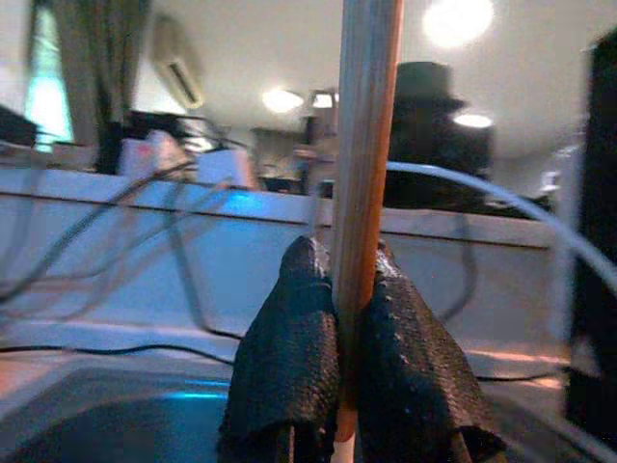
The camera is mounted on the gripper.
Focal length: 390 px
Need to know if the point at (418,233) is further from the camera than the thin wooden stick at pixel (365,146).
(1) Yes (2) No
(1)
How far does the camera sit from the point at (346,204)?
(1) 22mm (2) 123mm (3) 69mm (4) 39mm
(3)
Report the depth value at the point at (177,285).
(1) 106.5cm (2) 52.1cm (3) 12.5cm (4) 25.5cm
(2)
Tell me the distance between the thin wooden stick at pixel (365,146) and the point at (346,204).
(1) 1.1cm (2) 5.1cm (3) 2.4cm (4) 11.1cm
(1)
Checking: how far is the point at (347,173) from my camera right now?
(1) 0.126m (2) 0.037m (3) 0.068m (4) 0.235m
(3)
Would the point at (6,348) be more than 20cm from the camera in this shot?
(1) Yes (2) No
(1)
